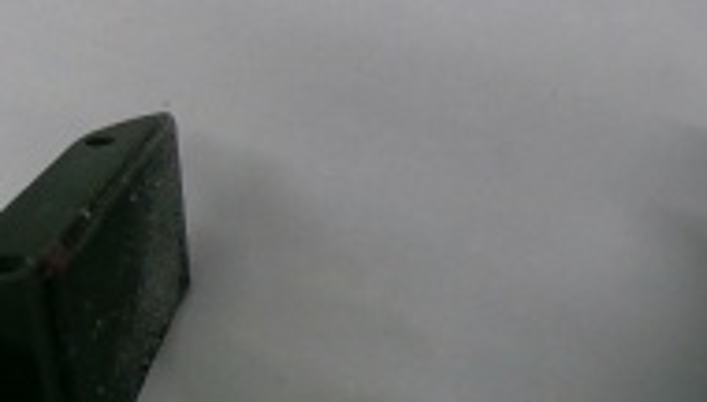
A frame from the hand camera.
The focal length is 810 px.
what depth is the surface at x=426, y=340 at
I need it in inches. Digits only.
4.9
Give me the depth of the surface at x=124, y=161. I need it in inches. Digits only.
3.3
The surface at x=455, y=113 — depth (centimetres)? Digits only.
13.6
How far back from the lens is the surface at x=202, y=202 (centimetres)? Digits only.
13.2
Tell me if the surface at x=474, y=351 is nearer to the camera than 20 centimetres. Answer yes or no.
Yes.
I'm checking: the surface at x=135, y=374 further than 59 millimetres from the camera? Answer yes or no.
Yes.
